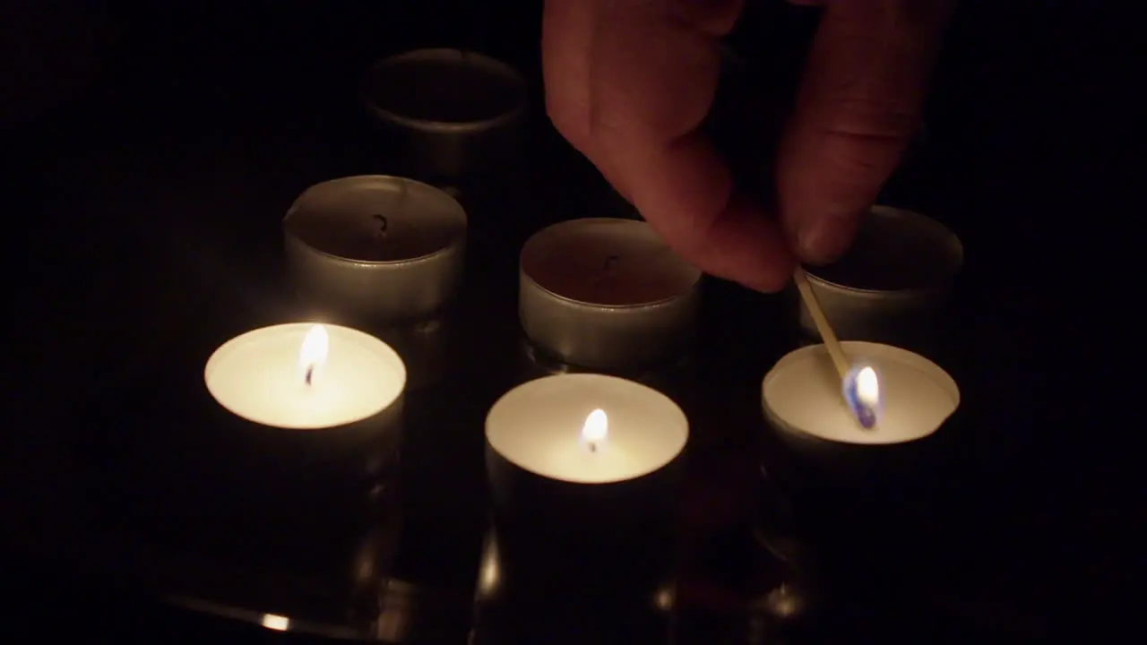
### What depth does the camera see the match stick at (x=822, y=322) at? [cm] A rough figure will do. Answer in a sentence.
From where the picture was taken, the match stick at (x=822, y=322) is about 40 cm away.

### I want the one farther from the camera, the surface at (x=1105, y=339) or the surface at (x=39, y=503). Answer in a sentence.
Depth comparison of the surface at (x=1105, y=339) and the surface at (x=39, y=503): the farther is the surface at (x=1105, y=339).

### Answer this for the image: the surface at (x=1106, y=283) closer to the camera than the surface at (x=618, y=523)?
Nope

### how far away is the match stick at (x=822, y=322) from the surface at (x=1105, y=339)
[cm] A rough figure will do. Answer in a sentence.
The segment joining the surface at (x=1105, y=339) and the match stick at (x=822, y=322) has a length of 8 cm.

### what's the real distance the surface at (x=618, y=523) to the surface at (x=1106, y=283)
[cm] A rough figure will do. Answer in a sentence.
The surface at (x=1106, y=283) lies at a distance from the surface at (x=618, y=523) of about 16 cm.

